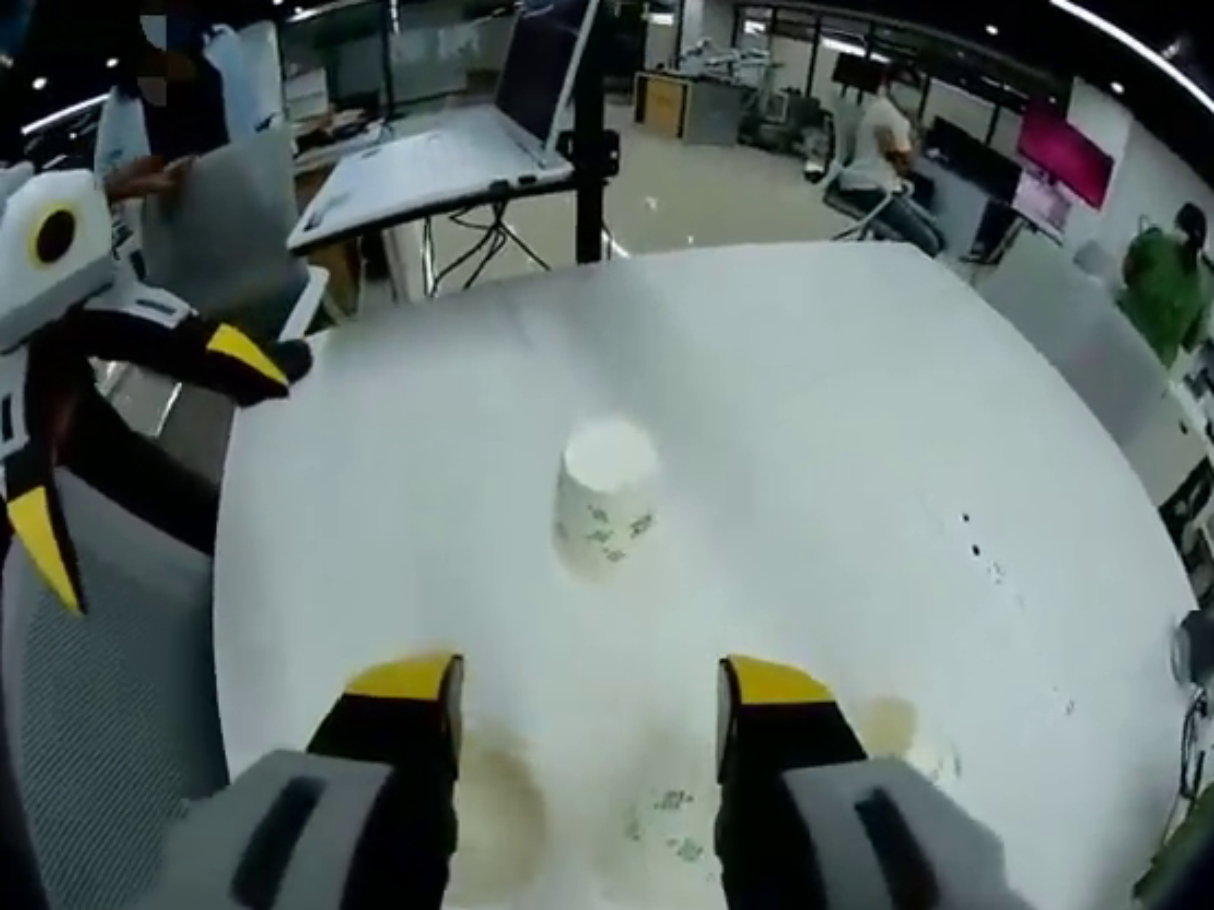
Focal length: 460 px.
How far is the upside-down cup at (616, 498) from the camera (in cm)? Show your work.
Real size ≈ 5.6 cm
Endpoints: (555, 491), (655, 503)
Apparent size = √((655 - 555)² + (503 - 491)²) = 101 px
Distance from the camera = focal length · real size / apparent size = 460 · 5.6 / 101 = 25.5 cm
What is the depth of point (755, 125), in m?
3.816
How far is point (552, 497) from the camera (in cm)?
32.8
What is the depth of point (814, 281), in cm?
57.4
